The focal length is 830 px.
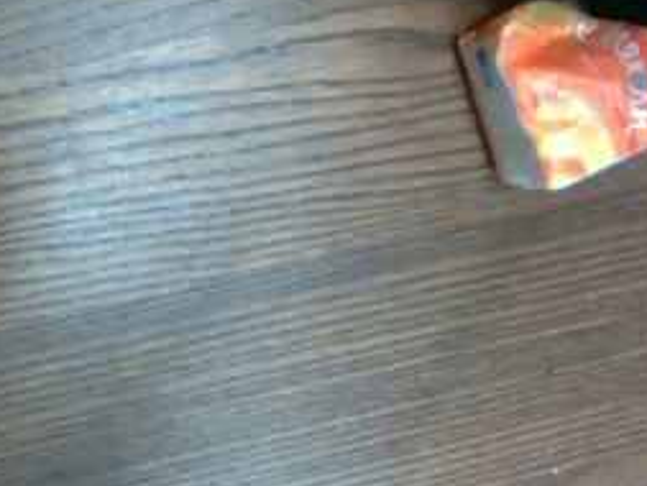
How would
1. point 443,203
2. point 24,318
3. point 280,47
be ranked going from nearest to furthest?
point 24,318 → point 280,47 → point 443,203

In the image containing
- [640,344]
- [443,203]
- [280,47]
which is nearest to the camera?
[280,47]

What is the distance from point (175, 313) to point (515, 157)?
0.116 meters

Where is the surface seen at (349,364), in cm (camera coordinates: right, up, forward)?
(0.7, -3.9, 27.2)

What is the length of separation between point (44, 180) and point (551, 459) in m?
0.193

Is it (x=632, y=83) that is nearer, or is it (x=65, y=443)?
(x=65, y=443)

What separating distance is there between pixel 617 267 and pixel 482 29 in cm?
9.5

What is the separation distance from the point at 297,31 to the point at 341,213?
5.8 centimetres

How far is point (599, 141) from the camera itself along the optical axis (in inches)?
10.46

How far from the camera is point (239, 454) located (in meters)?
0.260

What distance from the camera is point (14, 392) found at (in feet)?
0.768

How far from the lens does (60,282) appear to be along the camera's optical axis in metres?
0.238

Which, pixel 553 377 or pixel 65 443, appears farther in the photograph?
pixel 553 377

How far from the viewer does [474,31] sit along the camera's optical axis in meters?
0.276

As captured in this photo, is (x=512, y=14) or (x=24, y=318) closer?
(x=24, y=318)

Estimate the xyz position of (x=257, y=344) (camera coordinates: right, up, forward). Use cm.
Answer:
(-2.2, -3.2, 26.0)

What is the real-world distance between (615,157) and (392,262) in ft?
0.232

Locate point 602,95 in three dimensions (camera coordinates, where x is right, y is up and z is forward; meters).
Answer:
(0.079, 0.043, 0.264)

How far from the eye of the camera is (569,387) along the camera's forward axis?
0.301 m

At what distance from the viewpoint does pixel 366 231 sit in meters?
0.272

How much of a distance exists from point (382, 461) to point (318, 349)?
0.044m

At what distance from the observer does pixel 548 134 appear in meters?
0.264

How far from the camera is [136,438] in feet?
0.813
